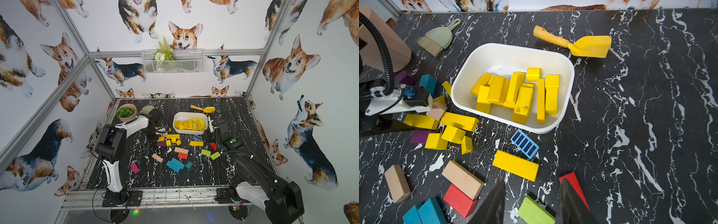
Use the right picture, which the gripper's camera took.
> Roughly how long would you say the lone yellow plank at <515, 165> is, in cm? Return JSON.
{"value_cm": 9.0}
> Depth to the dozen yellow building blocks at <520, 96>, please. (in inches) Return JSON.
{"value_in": 10.9}
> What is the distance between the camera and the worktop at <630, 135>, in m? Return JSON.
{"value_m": 0.247}
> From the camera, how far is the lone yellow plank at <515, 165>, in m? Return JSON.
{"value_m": 0.246}
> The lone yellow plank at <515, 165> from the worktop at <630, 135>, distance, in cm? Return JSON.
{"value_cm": 23.3}
